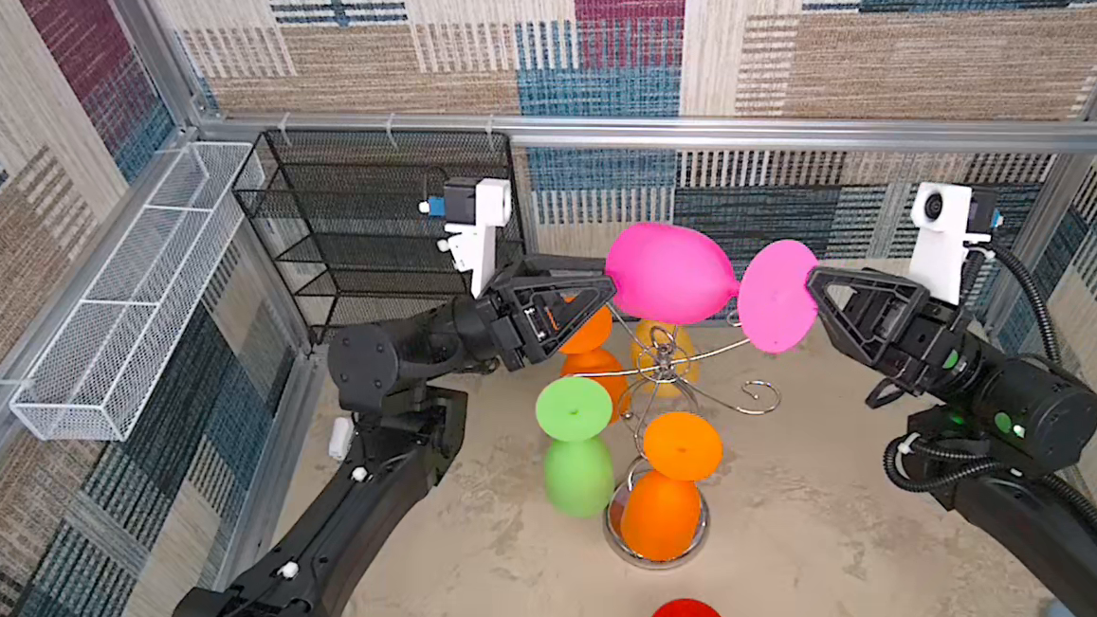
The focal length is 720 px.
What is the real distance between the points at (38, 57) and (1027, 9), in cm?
109.3
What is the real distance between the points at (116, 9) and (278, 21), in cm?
17.0
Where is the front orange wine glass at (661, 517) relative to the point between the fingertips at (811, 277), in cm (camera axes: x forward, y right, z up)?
23.1, -9.1, -20.7
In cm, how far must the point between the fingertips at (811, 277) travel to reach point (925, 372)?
10.3
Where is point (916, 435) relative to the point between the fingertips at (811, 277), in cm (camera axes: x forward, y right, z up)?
9.5, 11.2, -11.5
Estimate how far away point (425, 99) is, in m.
0.950
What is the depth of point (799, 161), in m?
1.048
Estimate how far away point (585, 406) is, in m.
0.709
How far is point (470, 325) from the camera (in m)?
0.580
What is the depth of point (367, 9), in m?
0.855
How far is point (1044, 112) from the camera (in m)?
0.988
